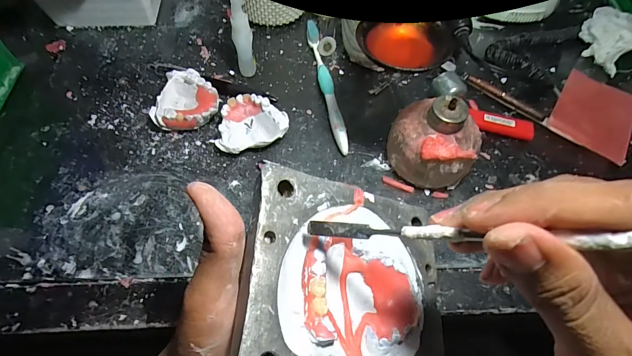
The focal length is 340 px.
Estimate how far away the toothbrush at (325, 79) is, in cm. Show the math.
Edges: (307, 20), (346, 155)
True span across the line of sight: about 15.2 cm
Span in the image = sqrt((346 - 307)^2 + (155 - 20)^2) = 141 px
Distance from the camera = focal length * true span / span in the image = 340 * 15.2 / 141 = 36.7 cm
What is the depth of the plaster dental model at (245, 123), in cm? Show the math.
Edges: (218, 125), (289, 125)
True span across the line of sight: about 6.7 cm
Span in the image = 289 - 218 = 71 px
Distance from the camera = focal length * true span / span in the image = 340 * 6.7 / 71 = 32.1 cm
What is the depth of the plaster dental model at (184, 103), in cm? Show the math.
Edges: (150, 107), (218, 107)
True span across the line of sight: about 6.6 cm
Span in the image = 218 - 150 = 68 px
Distance from the camera = focal length * true span / span in the image = 340 * 6.6 / 68 = 33.0 cm
